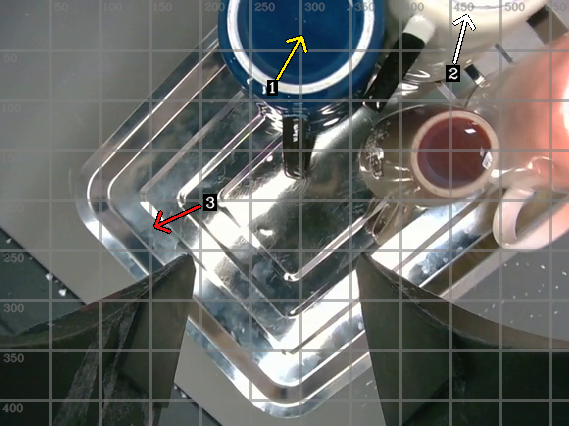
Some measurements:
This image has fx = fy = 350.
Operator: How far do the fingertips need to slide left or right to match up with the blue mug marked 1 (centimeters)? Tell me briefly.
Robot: Around 1.2 cm right.
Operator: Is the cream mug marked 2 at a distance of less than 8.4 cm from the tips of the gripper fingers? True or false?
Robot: false
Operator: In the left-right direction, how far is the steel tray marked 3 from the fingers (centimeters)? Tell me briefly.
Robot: Maybe 9.7 cm left.
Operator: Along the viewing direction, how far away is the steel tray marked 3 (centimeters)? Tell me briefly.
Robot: Roughly 27.3 cm.
